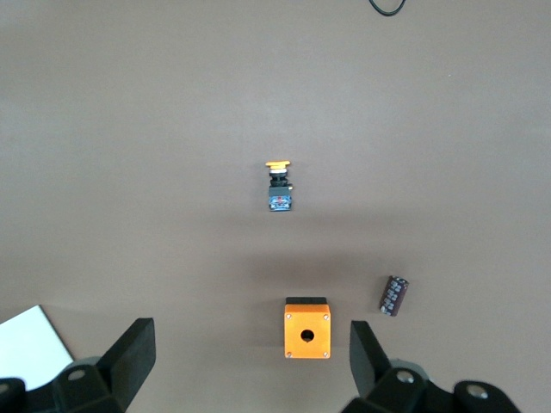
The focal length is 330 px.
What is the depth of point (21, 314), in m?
0.569
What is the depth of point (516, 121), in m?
0.524
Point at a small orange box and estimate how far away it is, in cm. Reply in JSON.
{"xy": [306, 322], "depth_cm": 52.3}
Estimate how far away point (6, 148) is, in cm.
57.3
